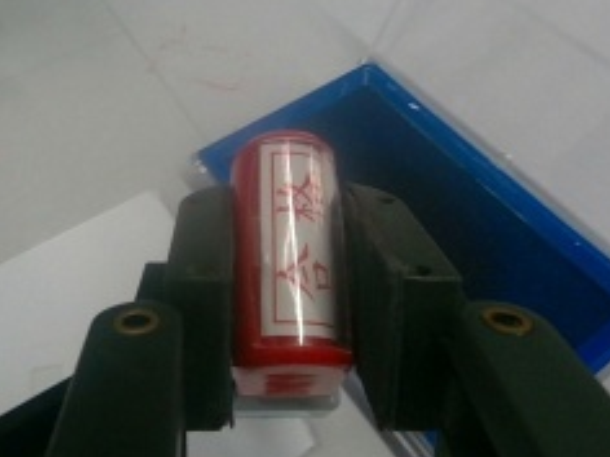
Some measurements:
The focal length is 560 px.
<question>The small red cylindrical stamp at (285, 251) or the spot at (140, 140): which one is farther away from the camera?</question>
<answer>the spot at (140, 140)</answer>
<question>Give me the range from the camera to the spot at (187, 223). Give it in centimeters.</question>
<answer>approximately 9.0 cm</answer>
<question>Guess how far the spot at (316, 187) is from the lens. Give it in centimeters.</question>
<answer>approximately 9.8 cm</answer>
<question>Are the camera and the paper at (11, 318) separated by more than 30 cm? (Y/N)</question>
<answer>N</answer>
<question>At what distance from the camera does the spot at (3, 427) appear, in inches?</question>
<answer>approximately 2.4 in</answer>
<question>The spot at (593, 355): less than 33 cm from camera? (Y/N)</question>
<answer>Y</answer>
